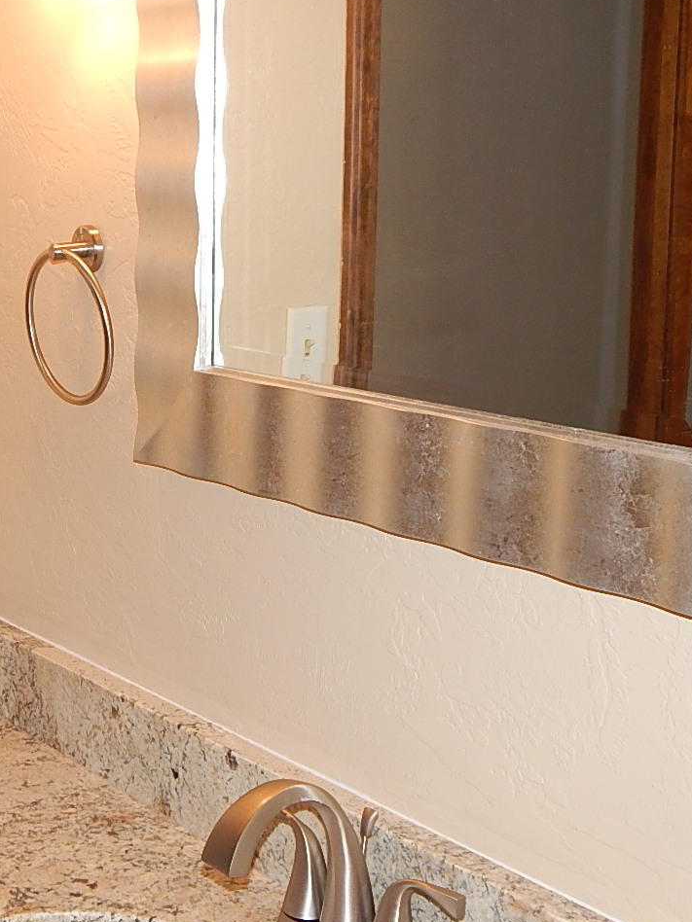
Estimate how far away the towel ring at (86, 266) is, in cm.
154.2
